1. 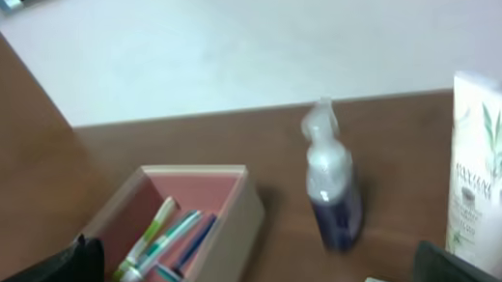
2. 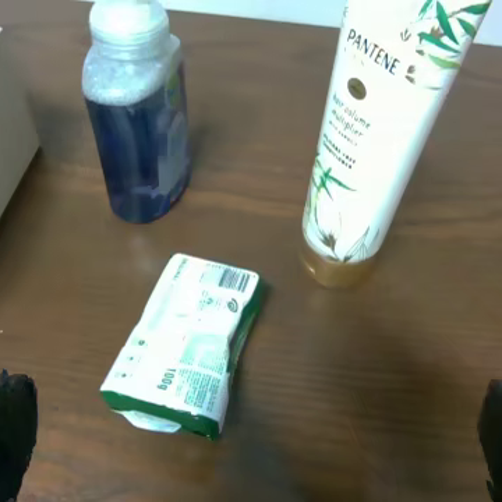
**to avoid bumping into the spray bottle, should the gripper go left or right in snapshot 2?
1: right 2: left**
1

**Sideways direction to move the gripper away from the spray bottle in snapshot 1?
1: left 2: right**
1

